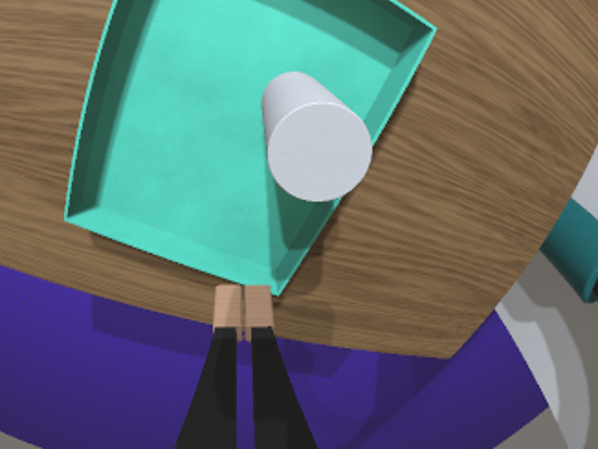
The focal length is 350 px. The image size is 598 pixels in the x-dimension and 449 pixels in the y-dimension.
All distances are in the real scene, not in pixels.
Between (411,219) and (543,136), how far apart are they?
134 millimetres

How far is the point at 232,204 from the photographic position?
0.224 meters

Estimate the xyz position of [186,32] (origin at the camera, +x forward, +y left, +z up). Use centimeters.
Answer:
(16.3, 5.9, 10.7)

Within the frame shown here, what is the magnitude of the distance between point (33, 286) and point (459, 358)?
2.608m

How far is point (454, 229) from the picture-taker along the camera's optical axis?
10.27 inches

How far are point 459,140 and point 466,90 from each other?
0.035m

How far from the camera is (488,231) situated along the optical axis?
0.876ft

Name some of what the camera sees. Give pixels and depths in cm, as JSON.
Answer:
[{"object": "cylinder", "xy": [312, 140], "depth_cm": 11.6}, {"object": "tray", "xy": [208, 85], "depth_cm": 18.1}]

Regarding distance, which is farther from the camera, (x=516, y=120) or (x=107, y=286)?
(x=107, y=286)

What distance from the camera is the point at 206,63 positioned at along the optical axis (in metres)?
0.174

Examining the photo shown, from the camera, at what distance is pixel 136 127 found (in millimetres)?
187

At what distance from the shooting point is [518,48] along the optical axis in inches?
7.36

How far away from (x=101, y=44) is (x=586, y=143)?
1.215 ft

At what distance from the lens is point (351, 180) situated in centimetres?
12.6

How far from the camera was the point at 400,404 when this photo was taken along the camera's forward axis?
2.299 metres

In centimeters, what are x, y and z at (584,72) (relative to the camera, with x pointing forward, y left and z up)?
(19.7, -23.8, 12.1)
